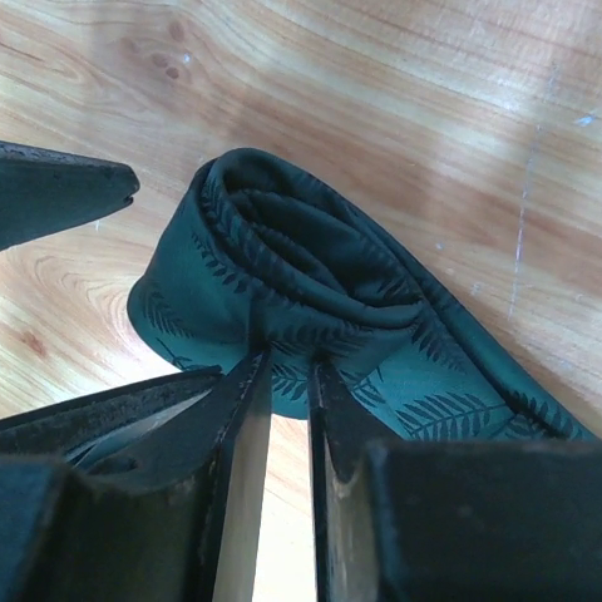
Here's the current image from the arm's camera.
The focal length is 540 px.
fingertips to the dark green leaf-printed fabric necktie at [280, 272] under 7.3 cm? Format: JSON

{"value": true}

